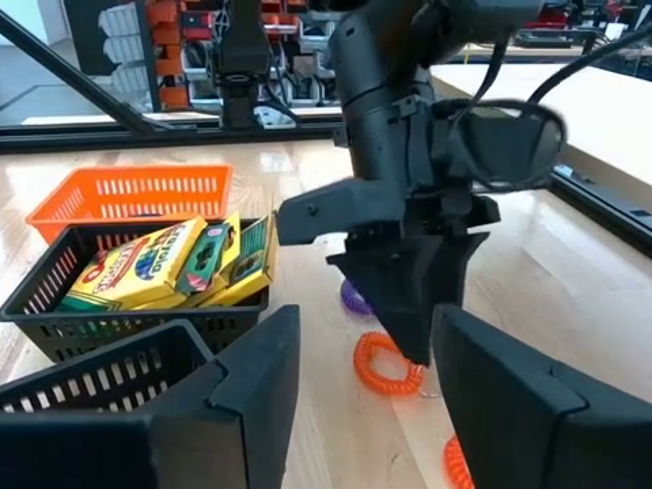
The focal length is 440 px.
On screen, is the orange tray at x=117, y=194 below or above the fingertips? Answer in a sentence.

In the 2D image, the orange tray at x=117, y=194 is above the fingertips.

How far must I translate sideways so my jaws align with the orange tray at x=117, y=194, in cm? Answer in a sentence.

The left/right displacement of the orange tray at x=117, y=194 relative to the tool tip is 21.8 centimeters left.

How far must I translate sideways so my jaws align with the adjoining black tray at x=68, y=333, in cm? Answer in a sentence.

The left/right displacement of the adjoining black tray at x=68, y=333 relative to the tool tip is 16.3 centimeters left.

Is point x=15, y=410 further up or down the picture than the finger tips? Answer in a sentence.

In the picture, point x=15, y=410 appears further down.

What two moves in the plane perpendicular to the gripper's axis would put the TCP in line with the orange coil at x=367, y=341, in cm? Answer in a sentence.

The alignment correction needed for the orange coil at x=367, y=341 in gripper coordinates is 2.0 centimeters right and 11.6 centimeters down.

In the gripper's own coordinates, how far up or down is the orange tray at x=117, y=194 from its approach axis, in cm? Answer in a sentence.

The gripper's vertical error to the orange tray at x=117, y=194, expressed in its own frame, is 4.9 centimeters down.

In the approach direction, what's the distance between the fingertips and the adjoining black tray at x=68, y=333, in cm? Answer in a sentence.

The approach depth from the fingertips to the adjoining black tray at x=68, y=333 is about 13.0 centimeters.

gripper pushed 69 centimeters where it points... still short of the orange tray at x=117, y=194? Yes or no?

No

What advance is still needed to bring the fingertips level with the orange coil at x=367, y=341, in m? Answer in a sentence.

The axial distance from the jaws to the orange coil at x=367, y=341 is 0.172 meters.

